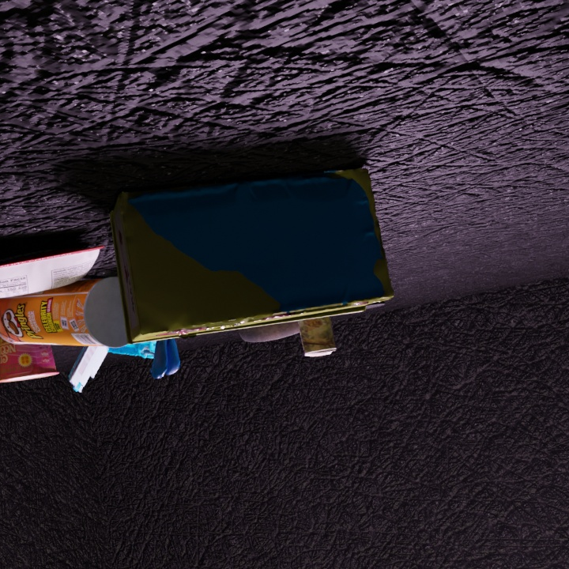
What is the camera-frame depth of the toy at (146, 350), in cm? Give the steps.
Opposite edges: (92, 291), (173, 374)
Actual span parallel to the image plane ≈ 15.5 cm
Apparent span = sqrt((173 - 92)^2 + (374 - 291)^2) = 116 px
Focal length ≈ 730 px
Distance from the camera = focal length * actual span / apparent span = 730 * 15.5 / 116 = 97.5 cm
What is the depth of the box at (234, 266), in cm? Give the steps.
Opposite edges: (119, 269), (381, 237)
Actual span parallel to the image plane ≈ 22.4 cm
Apparent span = sqrt((381 - 119)^2 + (269 - 237)^2) = 264 px
Distance from the camera = focal length * actual span / apparent span = 730 * 22.4 / 264 = 61.9 cm
